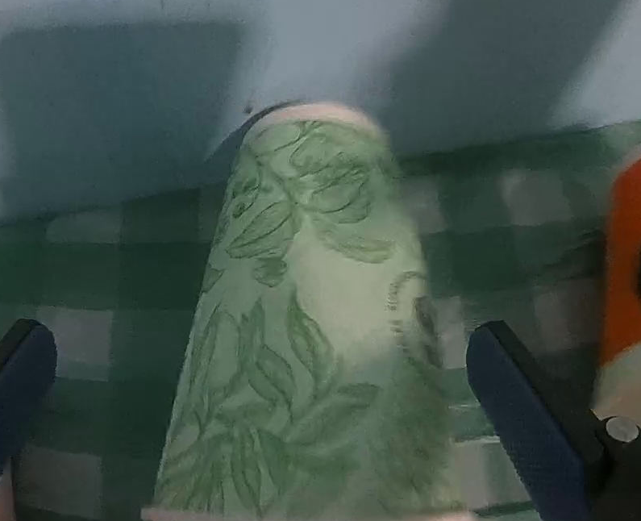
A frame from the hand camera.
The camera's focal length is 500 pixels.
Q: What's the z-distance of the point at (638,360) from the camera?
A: 12.4 cm.
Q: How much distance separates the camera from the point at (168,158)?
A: 17.8 cm.
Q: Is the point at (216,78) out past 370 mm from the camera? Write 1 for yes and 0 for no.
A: 0
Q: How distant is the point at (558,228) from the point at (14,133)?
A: 23.7 cm.
